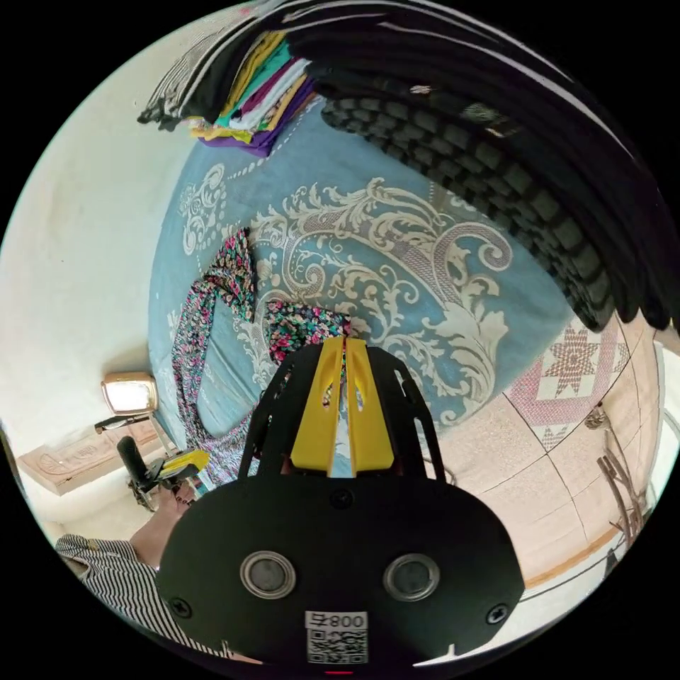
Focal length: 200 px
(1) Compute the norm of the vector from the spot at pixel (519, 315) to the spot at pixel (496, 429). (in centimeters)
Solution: 73.7 centimetres
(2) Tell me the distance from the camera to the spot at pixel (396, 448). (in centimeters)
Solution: 6.3 centimetres
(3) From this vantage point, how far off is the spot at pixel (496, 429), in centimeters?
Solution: 60.5 centimetres
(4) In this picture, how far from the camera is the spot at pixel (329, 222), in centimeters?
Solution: 19.5 centimetres
